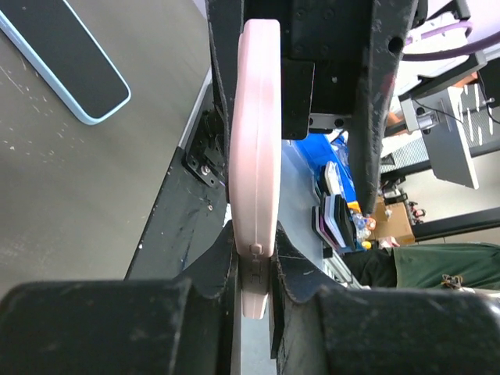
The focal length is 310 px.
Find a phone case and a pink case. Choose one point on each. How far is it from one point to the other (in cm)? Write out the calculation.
Phone case: at (45, 72), depth ≈ 25.9 cm
Pink case: at (255, 133), depth ≈ 7.5 cm
Difference across the image ≈ 19.9 cm
Depth difference = 25.9 - 7.5 = 18.4 cm
Total distance = √(difference across the image² + depth difference²) = √(19.9² + 18.4²) = 27.1 cm
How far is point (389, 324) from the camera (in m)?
0.03
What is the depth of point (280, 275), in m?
0.08
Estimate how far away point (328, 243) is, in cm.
79.6
